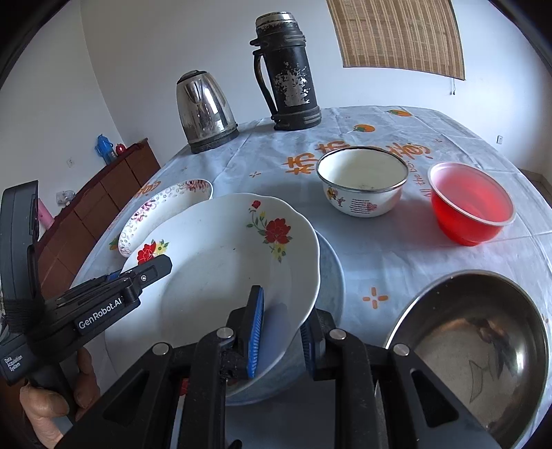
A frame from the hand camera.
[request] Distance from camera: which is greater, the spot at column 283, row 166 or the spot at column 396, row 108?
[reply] The spot at column 396, row 108
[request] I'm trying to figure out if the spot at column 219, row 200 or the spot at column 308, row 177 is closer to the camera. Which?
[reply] The spot at column 219, row 200
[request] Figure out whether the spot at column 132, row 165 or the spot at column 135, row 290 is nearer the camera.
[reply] The spot at column 135, row 290
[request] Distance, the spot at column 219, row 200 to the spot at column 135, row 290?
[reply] Around 107 millimeters
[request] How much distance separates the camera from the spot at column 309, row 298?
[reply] Around 99 millimeters
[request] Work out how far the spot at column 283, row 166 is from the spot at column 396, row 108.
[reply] Around 536 millimeters
